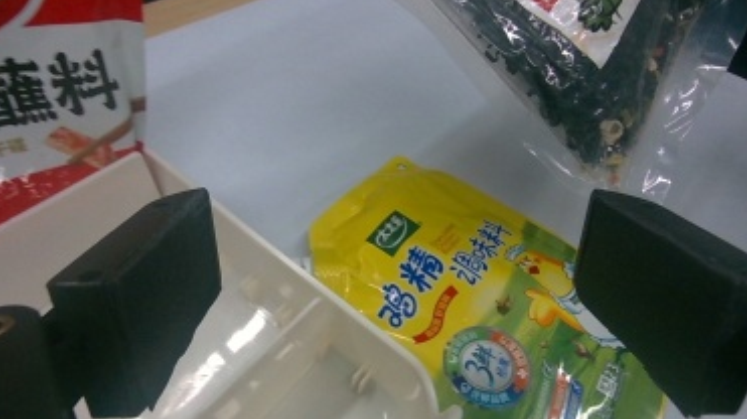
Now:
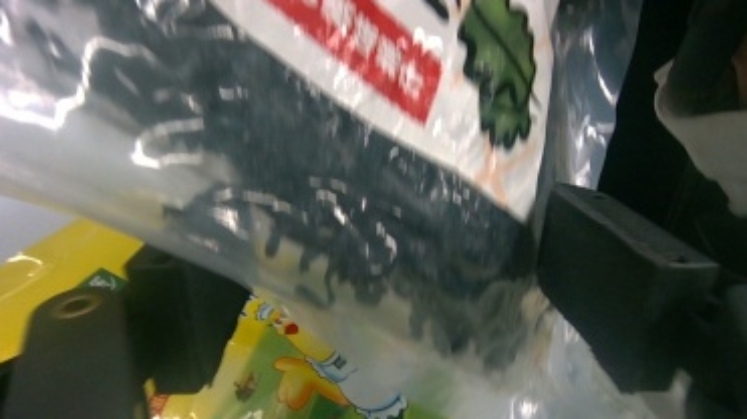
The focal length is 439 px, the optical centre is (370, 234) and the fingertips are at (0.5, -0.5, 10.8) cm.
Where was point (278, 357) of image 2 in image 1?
[528, 288]
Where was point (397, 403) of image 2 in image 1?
[618, 341]
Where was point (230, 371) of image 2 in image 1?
[492, 292]
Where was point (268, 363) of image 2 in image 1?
[520, 291]
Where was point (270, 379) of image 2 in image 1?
[523, 302]
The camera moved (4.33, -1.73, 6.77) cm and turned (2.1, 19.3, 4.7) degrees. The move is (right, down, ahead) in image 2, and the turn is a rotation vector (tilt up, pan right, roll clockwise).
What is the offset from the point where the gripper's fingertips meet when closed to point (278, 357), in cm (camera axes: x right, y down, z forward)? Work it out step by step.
Match in image 1: (528, 288)
Lens distortion: small
Corrected for the turn = (528, 288) rotated by (-2.1, -19.3, -4.7) degrees = (379, 294)
Shift in x = 379 - 278 = 101 px
Pixels from centre = 379 - 370 = 9 px
Depth = (focal length * move right - pixels from centre * move ahead) / shift = (439 * 4.33 - 9 * 6.77) / 101 = (1900.87 - 60.93) / 101 = 1839.94 / 101 = 18.2 cm
Right of the camera = (x - centre x) * depth / focal length = (278 - 370) * 18.2 / 439 = -3.8 cm
Down from the camera = (y - centre y) * depth / focal length = (357 - 234) * 18.2 / 439 = 5.1 cm
From the fingertips = (right, down, depth) - fingertips = (-3.8, 5.1, 18.2) - (0.5, -0.5, 10.8) = (-4.3, 5.6, 7.4) cm
Is that point where the fingertips would close? no
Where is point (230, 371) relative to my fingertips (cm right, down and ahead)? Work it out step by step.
Match in image 1: (492, 292)
Lens distortion: small
Corrected for the turn = (492, 292) rotated by (-2.1, -19.3, -4.7) degrees = (346, 302)
Shift in x = 346 - 230 = 116 px
Pixels from centre = 346 - 370 = -24 px
Depth = (focal length * move right - pixels from centre * move ahead) / shift = (439 * 4.33 - (-24) * 6.77) / 116 = (1900.87 - (-162.48)) / 116 = 2063.35 / 116 = 17.8 cm
Right of the camera = (x - centre x) * depth / focal length = (230 - 370) * 17.8 / 439 = -5.7 cm
Down from the camera = (y - centre y) * depth / focal length = (371 - 234) * 17.8 / 439 = 5.6 cm
From the fingertips = (right, down, depth) - fingertips = (-5.7, 5.6, 17.8) - (0.5, -0.5, 10.8) = (-6.2, 6.1, 7.0) cm
Is that point where the fingertips would close? no
